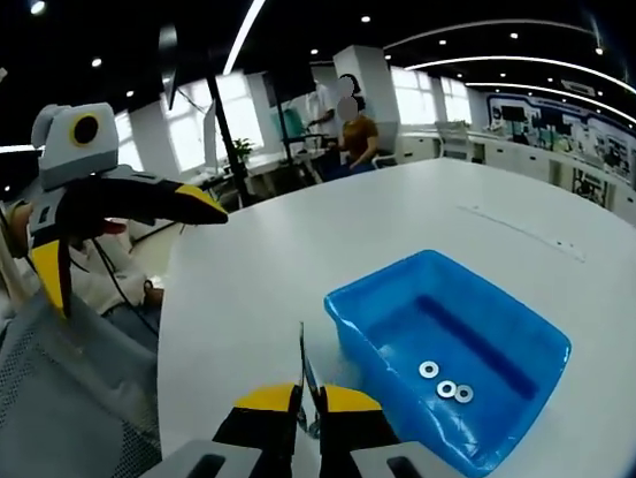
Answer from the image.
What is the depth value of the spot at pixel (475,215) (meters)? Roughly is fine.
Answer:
Looks like 0.40 meters.
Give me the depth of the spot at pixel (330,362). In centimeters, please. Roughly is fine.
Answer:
Depth: 19 centimeters.
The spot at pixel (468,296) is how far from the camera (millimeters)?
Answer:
Estimated at 177 millimeters.
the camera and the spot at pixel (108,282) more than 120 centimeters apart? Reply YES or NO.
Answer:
NO.
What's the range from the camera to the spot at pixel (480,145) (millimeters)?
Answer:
The spot at pixel (480,145) sits about 2198 millimeters away.
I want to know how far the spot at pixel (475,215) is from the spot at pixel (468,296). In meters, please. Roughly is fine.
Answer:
Best guess: 0.30 meters.
